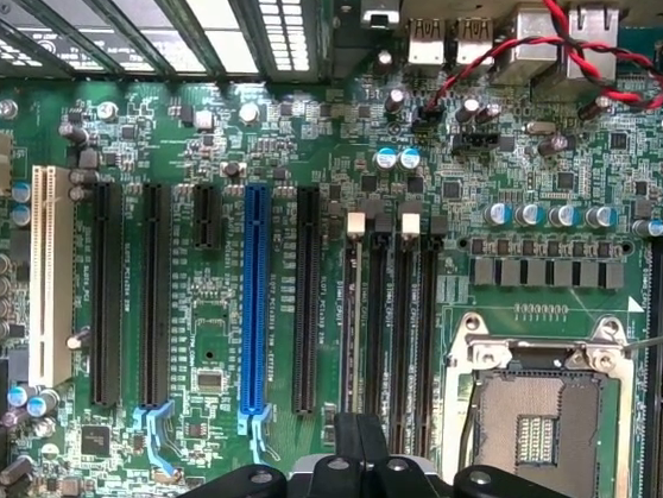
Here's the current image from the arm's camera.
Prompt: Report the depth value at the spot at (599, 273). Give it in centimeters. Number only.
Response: 18.9

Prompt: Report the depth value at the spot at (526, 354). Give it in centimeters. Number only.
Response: 19.2

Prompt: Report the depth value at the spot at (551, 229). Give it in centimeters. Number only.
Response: 19.2

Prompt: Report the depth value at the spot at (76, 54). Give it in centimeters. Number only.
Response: 16.9

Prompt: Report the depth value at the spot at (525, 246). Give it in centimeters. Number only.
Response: 19.1

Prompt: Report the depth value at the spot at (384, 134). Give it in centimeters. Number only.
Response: 19.1

